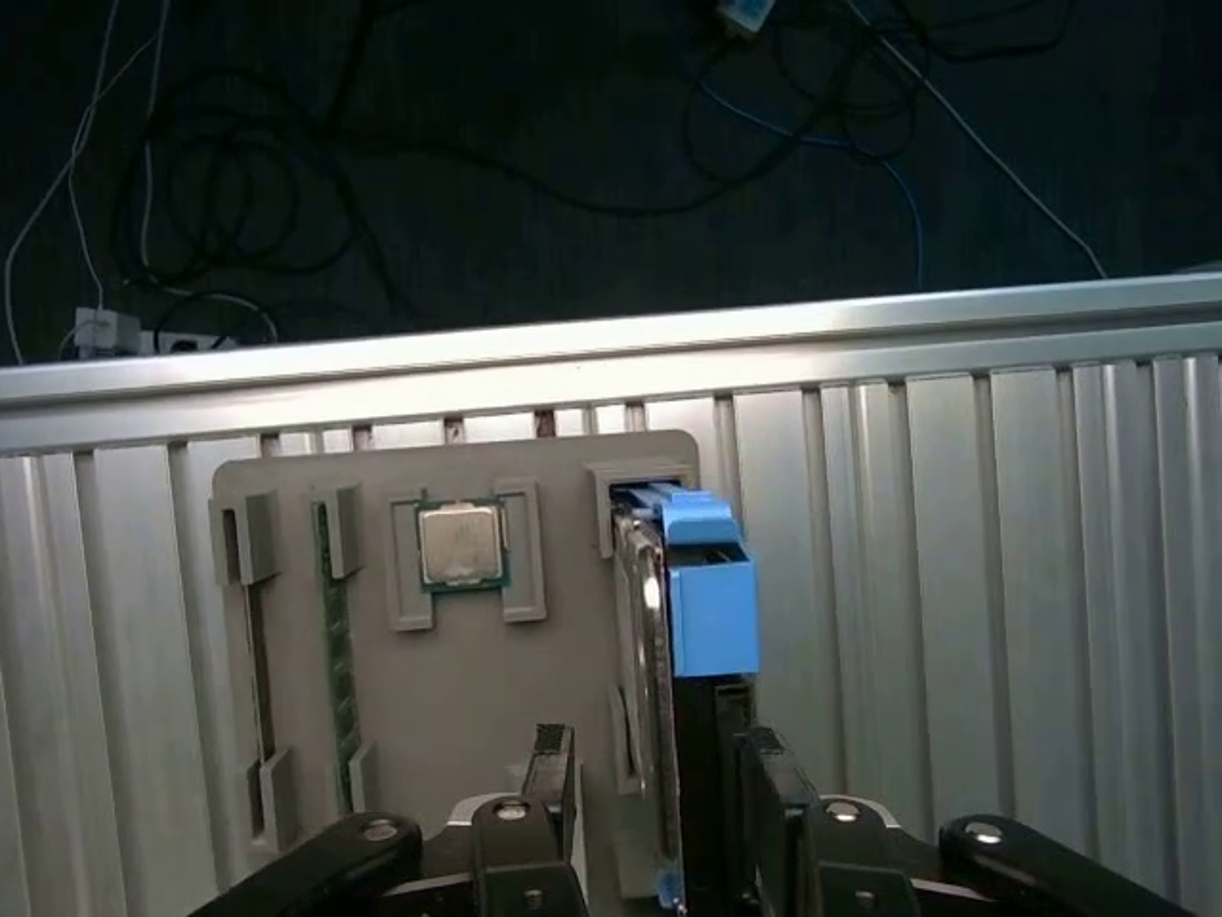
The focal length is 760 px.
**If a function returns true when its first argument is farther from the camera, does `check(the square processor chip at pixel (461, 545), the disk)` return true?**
yes

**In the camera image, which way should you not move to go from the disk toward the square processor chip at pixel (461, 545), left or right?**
right

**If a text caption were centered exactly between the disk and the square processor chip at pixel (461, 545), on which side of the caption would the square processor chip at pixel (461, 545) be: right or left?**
left

